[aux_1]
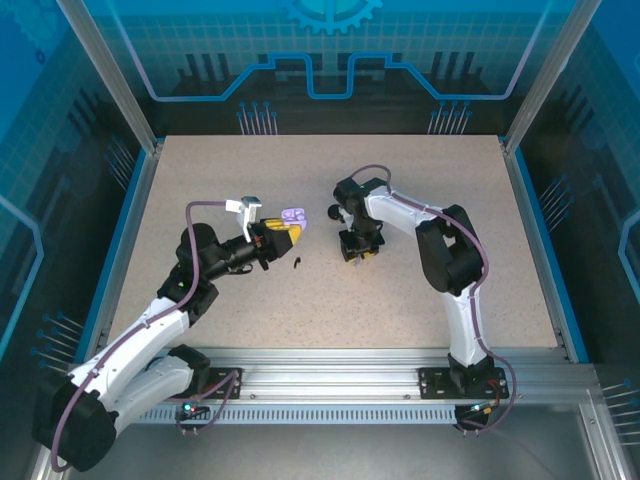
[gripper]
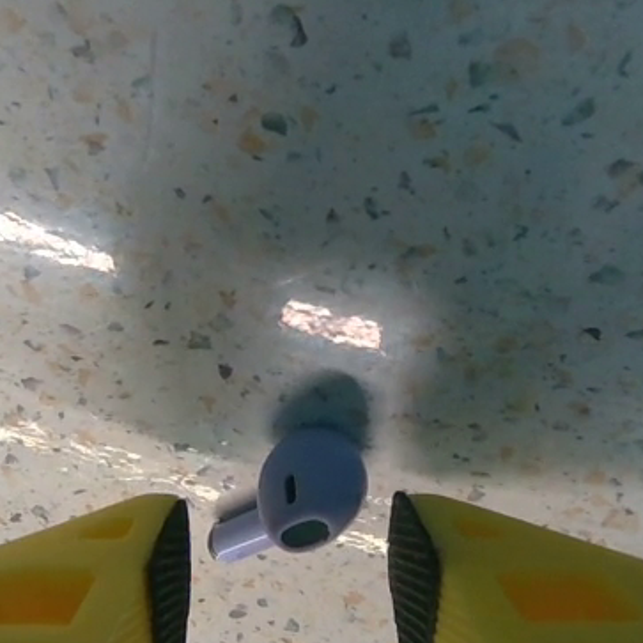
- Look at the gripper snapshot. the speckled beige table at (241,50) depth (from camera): 73 millimeters.
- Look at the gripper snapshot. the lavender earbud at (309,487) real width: 12 millimeters.
